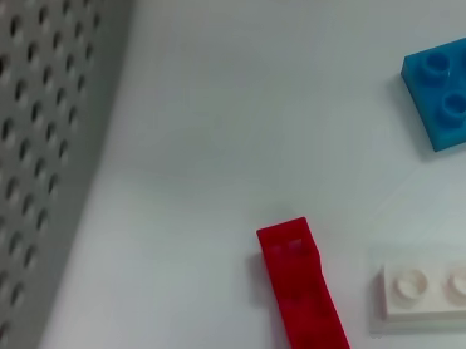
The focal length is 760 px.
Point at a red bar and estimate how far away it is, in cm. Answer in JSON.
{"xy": [304, 320], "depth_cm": 21.9}
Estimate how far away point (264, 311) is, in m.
0.23
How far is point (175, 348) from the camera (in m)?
0.23
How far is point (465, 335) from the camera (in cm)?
22.4
